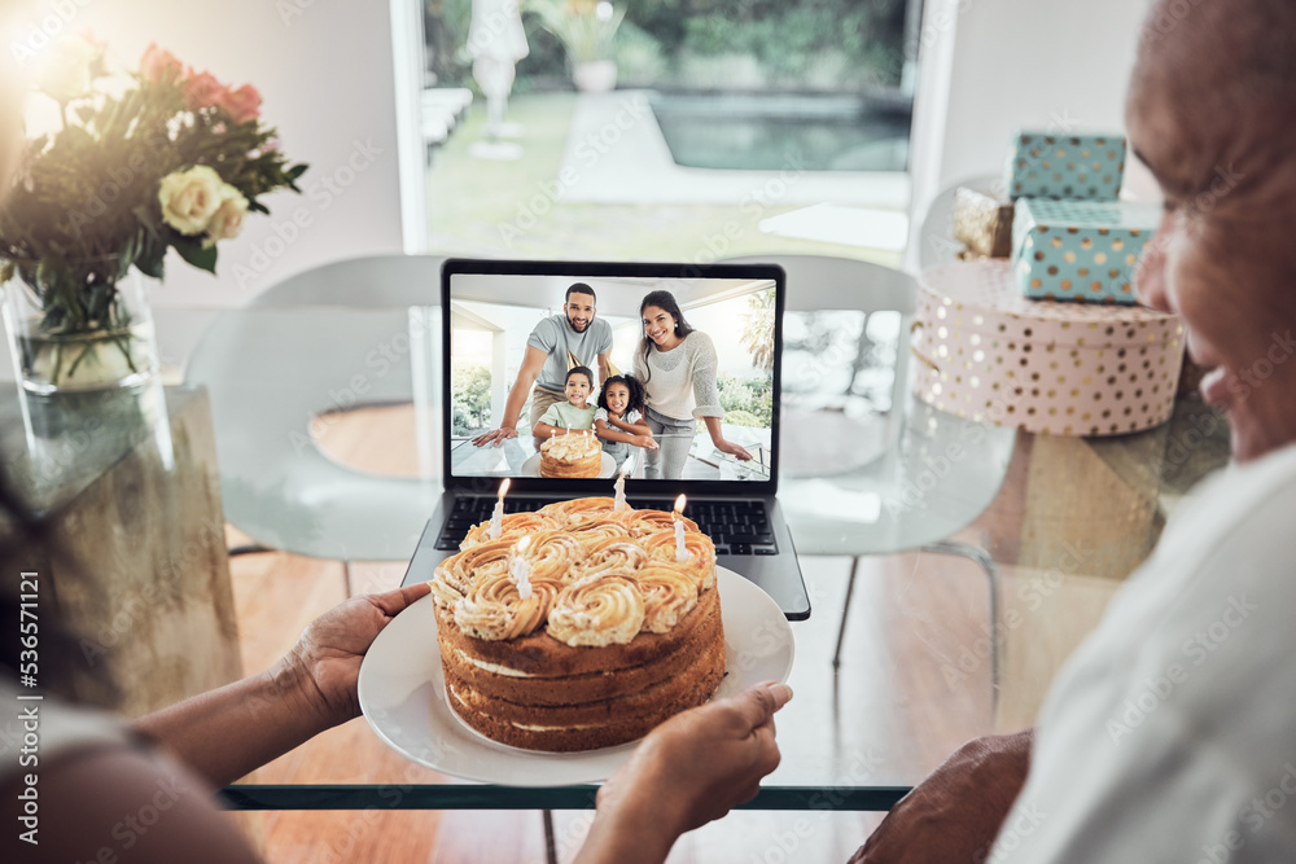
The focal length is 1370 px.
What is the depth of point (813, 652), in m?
1.143
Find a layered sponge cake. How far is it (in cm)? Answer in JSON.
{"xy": [579, 628], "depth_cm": 92.3}
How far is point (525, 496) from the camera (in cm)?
130.3
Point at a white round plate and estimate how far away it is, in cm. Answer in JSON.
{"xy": [481, 758], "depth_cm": 91.8}
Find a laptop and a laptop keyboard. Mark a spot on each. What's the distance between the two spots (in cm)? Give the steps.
Laptop: pixel (618, 294), depth ≈ 127.3 cm
Laptop keyboard: pixel (706, 514), depth ≈ 126.8 cm
Gap in the image plane ≈ 22.0 cm
Depth gap = 127.3 − 126.8 = 0.5 cm
Distance = √(gap in the image plane² + depth gap²) = √(22.0² + 0.5²) = 22.0 cm
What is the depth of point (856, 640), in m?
1.176
